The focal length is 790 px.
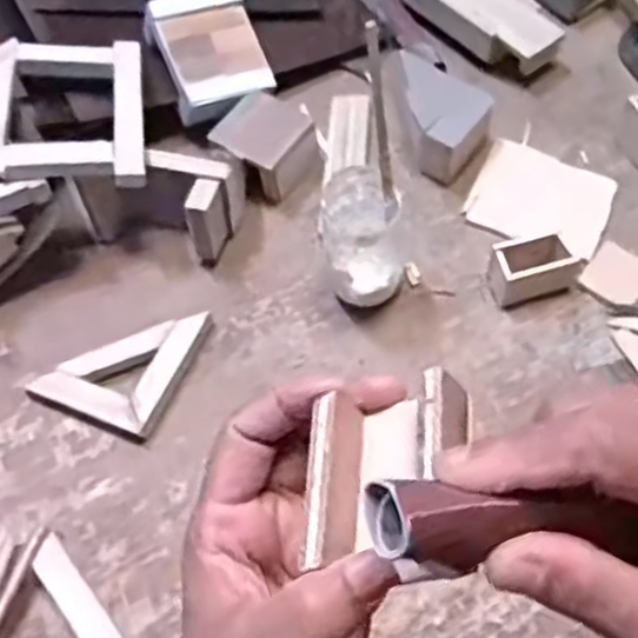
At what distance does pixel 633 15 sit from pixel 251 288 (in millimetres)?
498

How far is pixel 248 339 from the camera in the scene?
0.64m

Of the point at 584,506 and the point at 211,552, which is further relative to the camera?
the point at 211,552

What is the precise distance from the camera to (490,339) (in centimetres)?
62.4

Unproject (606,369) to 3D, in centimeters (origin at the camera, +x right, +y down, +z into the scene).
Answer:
(22.6, 3.9, 59.9)

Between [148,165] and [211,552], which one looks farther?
[148,165]

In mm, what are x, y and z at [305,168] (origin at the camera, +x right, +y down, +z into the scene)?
(-9, -132, 703)

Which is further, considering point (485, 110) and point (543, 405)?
point (485, 110)

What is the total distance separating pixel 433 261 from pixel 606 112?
234 millimetres

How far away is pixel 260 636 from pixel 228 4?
0.61m

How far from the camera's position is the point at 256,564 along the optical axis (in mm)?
274

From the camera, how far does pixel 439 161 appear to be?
673 mm

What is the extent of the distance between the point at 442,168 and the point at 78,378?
0.34 m

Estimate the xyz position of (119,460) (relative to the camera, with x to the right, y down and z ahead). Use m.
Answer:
(-0.140, 0.102, 0.596)

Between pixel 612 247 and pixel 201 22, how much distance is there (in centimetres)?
40.4

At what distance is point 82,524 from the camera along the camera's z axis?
0.58m

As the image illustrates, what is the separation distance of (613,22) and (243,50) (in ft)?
1.27

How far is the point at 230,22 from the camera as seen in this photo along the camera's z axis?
2.335 feet

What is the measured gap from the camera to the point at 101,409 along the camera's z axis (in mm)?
604

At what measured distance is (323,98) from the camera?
76.7 centimetres

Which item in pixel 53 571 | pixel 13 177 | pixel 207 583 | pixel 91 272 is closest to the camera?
pixel 207 583

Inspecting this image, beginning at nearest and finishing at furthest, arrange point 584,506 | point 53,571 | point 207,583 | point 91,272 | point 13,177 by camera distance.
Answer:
point 584,506 < point 207,583 < point 53,571 < point 13,177 < point 91,272

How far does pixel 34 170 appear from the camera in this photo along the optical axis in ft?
2.02
